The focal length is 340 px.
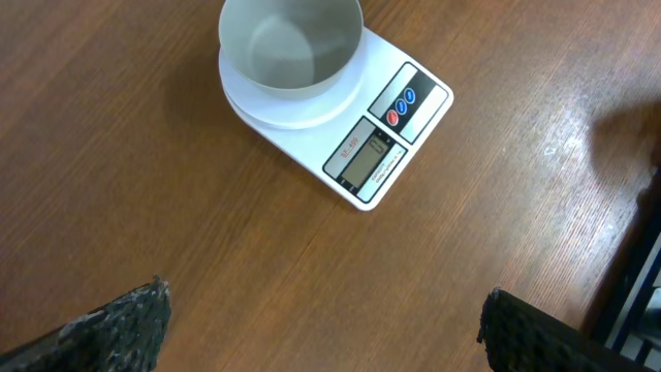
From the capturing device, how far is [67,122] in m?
0.358

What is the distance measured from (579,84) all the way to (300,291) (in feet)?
1.184

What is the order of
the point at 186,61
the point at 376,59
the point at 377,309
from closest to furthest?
the point at 377,309
the point at 376,59
the point at 186,61

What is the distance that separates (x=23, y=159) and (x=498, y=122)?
50.0 cm

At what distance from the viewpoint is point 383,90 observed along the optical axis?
0.331m

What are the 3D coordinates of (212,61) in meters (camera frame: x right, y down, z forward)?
(-0.131, -0.138, 0.367)

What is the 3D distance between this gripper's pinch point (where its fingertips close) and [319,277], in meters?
0.230

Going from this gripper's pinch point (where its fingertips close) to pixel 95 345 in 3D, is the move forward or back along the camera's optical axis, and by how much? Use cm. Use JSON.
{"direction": "back", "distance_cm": 2.9}

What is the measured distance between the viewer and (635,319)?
0.948 ft

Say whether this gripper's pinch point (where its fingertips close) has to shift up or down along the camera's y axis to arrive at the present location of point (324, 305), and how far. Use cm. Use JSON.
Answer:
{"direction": "down", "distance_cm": 7.7}

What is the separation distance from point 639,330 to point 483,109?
239mm

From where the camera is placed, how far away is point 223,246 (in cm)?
32.7

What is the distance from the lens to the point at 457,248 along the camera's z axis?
0.321 meters

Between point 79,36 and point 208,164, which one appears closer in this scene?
point 208,164

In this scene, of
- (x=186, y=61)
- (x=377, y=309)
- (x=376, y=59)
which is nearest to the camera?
(x=377, y=309)

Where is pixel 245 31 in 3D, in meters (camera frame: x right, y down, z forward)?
(-0.079, -0.143, 0.308)

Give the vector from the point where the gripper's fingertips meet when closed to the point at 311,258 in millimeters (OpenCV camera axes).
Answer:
(-18, 35, 227)

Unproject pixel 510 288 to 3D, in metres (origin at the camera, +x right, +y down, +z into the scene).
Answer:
(0.169, 0.096, 0.313)

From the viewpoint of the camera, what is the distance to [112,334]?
2.79 inches

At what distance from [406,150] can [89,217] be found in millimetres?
325

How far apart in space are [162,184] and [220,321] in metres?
0.149

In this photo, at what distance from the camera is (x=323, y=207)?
1.088 feet

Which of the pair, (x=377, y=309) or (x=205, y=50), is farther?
(x=205, y=50)

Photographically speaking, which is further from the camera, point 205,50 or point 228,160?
point 205,50

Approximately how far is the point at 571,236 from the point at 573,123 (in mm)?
117

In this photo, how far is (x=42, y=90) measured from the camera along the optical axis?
367mm

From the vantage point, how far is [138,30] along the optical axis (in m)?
0.378
